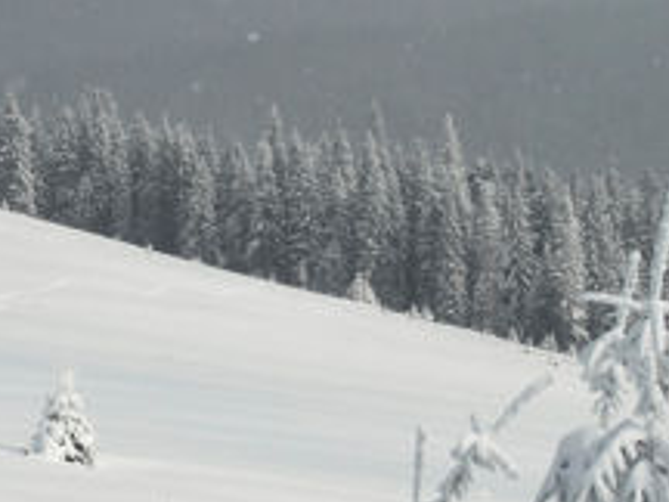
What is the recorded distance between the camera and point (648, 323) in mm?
14483

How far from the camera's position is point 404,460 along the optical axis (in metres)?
48.3

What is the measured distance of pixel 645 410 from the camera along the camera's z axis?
47.2ft

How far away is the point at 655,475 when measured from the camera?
46.6ft
